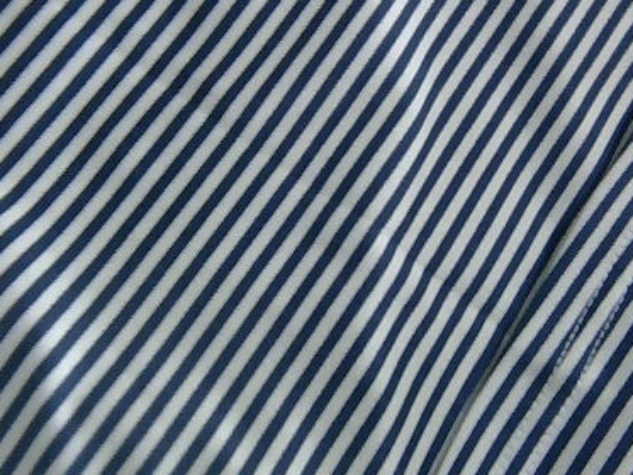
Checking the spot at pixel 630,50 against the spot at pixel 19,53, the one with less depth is the spot at pixel 19,53.
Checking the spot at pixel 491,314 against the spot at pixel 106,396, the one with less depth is the spot at pixel 106,396.
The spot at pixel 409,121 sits 0.208 m from the camera.
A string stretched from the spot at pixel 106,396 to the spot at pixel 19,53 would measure 0.085 m.
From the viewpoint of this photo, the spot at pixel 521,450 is 0.193 m away.
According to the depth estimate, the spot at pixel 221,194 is 0.196 m from the camera.
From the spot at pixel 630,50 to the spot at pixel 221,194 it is 0.123 m.
